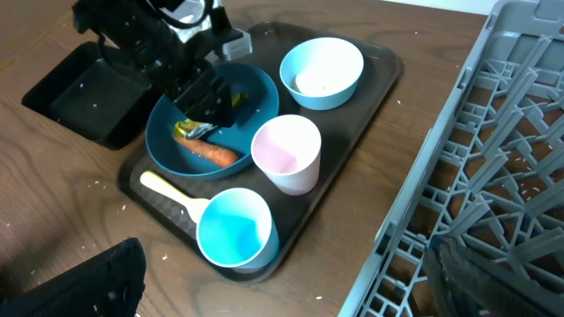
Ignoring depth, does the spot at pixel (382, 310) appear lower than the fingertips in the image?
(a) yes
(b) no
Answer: a
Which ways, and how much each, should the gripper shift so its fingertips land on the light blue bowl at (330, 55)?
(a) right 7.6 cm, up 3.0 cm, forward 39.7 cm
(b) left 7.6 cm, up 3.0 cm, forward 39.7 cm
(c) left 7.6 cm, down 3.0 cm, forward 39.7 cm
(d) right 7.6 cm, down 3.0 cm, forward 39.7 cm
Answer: a
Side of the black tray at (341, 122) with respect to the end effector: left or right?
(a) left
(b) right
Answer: b
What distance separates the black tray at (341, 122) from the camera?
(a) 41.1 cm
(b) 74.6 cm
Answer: a
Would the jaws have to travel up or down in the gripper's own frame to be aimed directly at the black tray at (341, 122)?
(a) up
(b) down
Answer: b
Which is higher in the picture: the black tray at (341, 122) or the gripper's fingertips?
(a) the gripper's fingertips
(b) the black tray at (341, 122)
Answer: b
